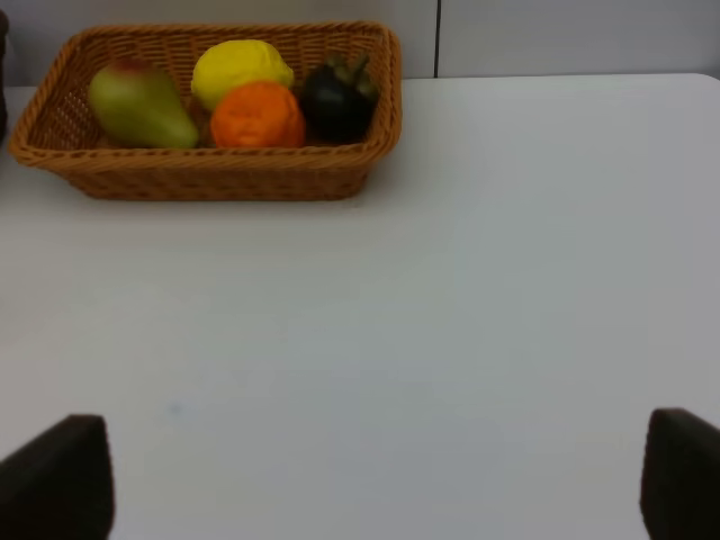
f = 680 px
camera-to-tan basket distance (cm): 51.9
the tan basket maximum length (cm): 29.4
